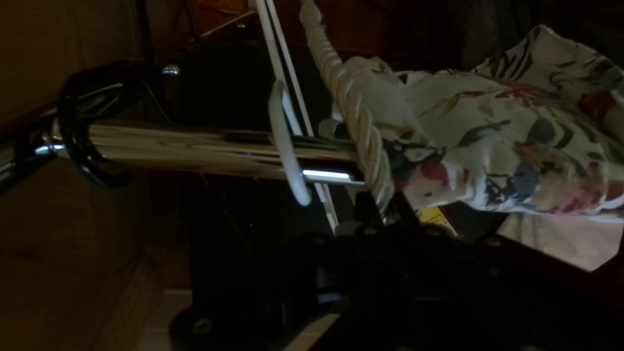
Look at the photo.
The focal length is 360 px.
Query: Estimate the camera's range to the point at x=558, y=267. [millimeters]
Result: 108 millimeters
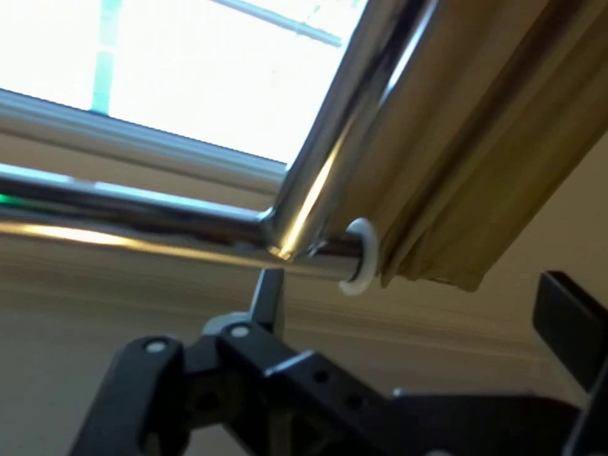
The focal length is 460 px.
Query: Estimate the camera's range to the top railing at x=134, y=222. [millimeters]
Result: 190 millimeters
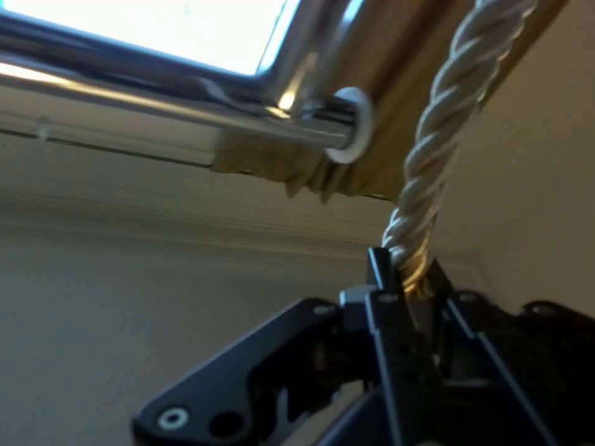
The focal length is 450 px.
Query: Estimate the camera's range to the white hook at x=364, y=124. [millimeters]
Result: 209 millimeters
